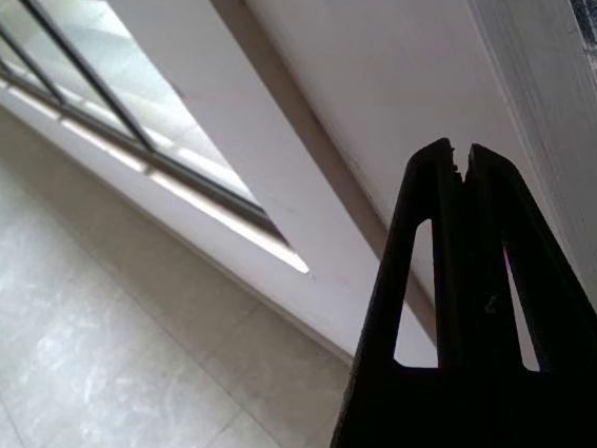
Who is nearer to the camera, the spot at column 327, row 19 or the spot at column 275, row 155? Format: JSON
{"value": "spot at column 327, row 19"}

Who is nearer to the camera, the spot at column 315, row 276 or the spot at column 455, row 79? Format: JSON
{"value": "spot at column 455, row 79"}

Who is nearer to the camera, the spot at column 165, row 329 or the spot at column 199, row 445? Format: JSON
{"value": "spot at column 199, row 445"}

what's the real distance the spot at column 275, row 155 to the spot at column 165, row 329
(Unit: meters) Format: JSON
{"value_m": 1.482}

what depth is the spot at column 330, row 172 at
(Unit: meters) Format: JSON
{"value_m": 0.982}

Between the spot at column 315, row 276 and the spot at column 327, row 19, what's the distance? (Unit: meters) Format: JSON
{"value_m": 0.828}

